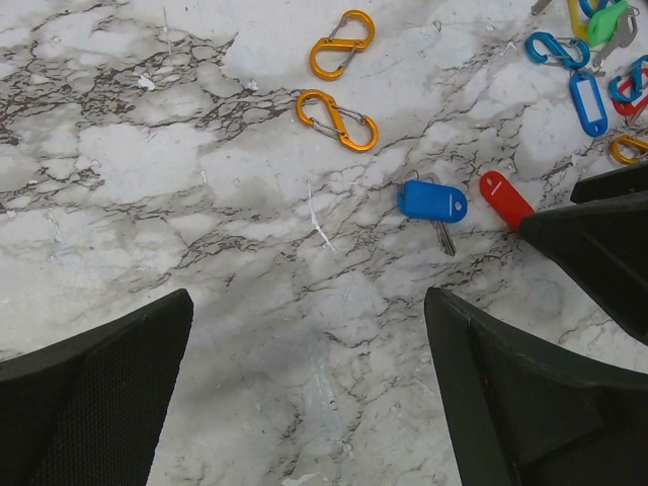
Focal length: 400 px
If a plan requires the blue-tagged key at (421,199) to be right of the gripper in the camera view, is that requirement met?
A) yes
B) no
A)
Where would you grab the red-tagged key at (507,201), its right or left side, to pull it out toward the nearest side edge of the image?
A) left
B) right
B)
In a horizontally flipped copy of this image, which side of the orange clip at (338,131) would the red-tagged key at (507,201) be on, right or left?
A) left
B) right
A)
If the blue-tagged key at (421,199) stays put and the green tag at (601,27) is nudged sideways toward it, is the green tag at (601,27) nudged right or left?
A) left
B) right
A)
